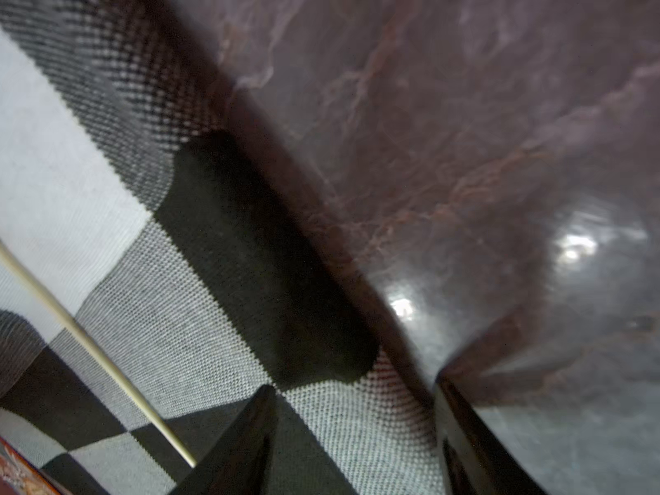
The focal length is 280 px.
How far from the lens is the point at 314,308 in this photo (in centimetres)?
8.4

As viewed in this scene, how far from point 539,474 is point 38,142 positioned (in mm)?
204

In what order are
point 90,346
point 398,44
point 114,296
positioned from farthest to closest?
point 90,346 > point 114,296 > point 398,44

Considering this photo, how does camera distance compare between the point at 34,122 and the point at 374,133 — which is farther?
the point at 34,122

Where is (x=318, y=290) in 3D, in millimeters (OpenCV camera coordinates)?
(-3, 12, 85)

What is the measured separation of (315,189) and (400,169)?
0.03 meters

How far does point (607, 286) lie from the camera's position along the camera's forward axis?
2.38 inches

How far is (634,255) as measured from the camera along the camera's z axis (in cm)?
5.6

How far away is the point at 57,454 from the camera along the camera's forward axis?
1.014ft

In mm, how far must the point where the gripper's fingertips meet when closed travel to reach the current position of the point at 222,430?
88

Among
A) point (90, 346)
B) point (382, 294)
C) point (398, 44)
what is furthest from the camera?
point (90, 346)

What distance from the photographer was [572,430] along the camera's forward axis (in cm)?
7.9

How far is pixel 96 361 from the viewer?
0.17m

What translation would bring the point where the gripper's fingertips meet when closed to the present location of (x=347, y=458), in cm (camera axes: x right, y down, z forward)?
(-0.1, 2.5, 1.0)

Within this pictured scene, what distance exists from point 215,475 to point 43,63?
11.7cm

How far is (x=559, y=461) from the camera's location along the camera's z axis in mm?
85

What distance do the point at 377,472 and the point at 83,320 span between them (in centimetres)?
16.0

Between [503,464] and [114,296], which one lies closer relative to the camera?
[503,464]

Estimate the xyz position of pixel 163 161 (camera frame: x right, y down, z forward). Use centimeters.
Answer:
(-4.6, -2.3, 8.1)

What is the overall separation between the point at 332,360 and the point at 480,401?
51 millimetres

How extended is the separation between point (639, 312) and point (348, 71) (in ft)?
0.28

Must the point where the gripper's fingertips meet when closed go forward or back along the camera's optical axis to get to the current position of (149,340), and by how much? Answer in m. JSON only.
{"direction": "forward", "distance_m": 0.040}

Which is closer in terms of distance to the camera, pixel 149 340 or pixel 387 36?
pixel 387 36

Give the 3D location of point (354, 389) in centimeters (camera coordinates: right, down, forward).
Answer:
(0.8, 4.2, 8.9)

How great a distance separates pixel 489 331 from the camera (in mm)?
77

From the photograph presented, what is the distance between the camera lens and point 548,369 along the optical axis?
0.245 ft

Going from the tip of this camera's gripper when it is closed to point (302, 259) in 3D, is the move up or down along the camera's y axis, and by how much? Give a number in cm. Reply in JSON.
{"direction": "up", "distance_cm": 4.6}
